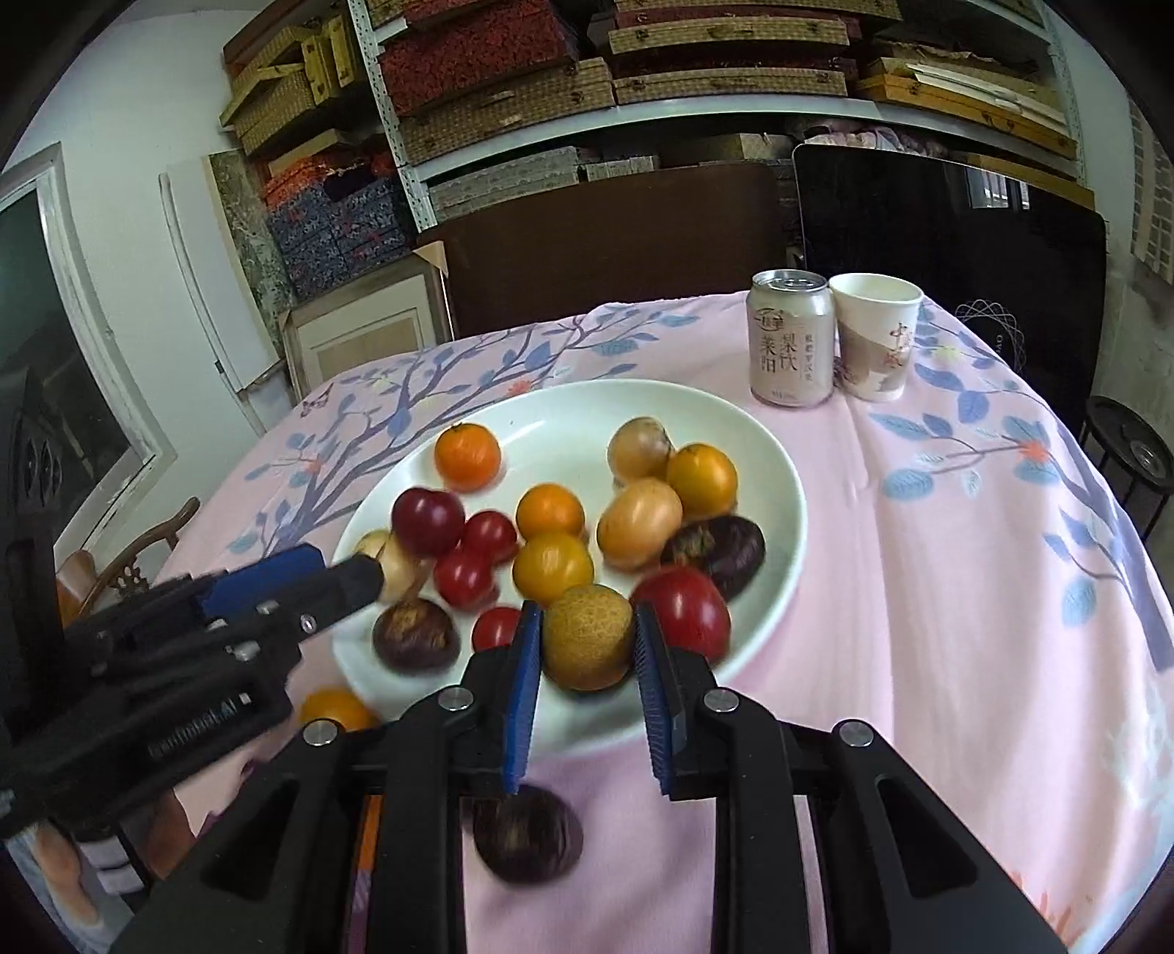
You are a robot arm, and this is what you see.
Q1. Trimming one side off the image so that the paper cup is cut out, which side goes, the left or right?
A1. right

Q2. To line the orange at (467, 455) up horizontally with the paper cup in the image, which way should it slide, right or left?
A2. right

Q3. In a depth map where nearer surfaces are rendered brighter, which of the paper cup or the small brown-yellow fruit at (588, 621) would appear darker?
A3. the paper cup

